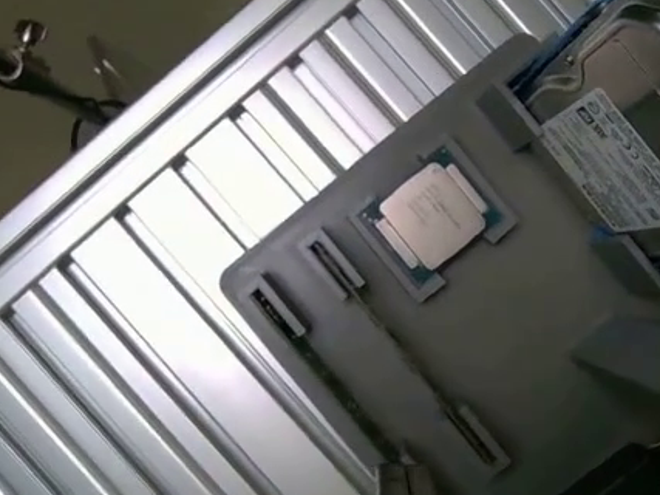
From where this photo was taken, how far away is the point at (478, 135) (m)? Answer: 0.310
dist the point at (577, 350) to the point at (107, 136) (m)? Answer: 0.265
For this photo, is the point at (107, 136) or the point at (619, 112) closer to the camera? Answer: point at (619, 112)
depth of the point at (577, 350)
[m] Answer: 0.301
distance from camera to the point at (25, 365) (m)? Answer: 0.321
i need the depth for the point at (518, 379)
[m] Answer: 0.306
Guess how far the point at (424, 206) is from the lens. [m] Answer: 0.296
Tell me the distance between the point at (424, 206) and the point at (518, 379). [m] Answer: 0.101
